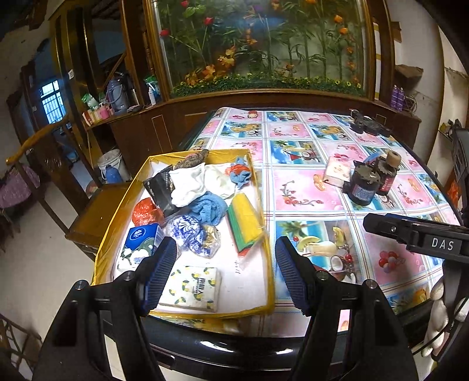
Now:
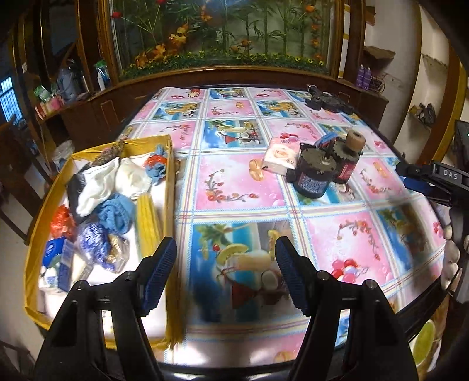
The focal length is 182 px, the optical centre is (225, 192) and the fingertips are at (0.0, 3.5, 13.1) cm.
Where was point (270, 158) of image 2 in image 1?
[330, 173]
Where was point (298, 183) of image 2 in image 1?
[352, 193]
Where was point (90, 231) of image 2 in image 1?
[184, 221]
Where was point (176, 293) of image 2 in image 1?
[269, 273]
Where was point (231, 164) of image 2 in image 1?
[299, 177]
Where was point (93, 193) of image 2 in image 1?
[193, 188]
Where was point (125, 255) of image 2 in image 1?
[218, 242]
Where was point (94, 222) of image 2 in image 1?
[185, 214]
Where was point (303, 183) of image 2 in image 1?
[356, 193]
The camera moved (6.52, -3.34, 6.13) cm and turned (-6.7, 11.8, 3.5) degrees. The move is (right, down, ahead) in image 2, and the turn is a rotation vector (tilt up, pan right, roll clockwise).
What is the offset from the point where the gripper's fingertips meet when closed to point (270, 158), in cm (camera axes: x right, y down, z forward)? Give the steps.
Same point in image 1: (330, 173)
Lens distortion: too large to triangulate
Depth ~ 28.7 cm
Right of the camera ~ 7.3 cm
Down from the camera ~ -5.6 cm
Offset = (right, down, depth) - fingertips = (7.3, -5.6, 28.7) - (0.0, 3.5, 13.1) = (7.3, -9.1, 15.6) cm
Between the fingers? no
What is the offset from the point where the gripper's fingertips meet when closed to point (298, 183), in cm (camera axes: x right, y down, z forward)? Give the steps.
Same point in image 1: (352, 193)
Lens distortion: too large to triangulate
Depth ~ 26.0 cm
Right of the camera ~ 11.1 cm
Down from the camera ~ -1.3 cm
Offset = (right, down, depth) - fingertips = (11.1, -1.3, 26.0) - (0.0, 3.5, 13.1) = (11.1, -4.8, 12.9) cm
Between the fingers? no
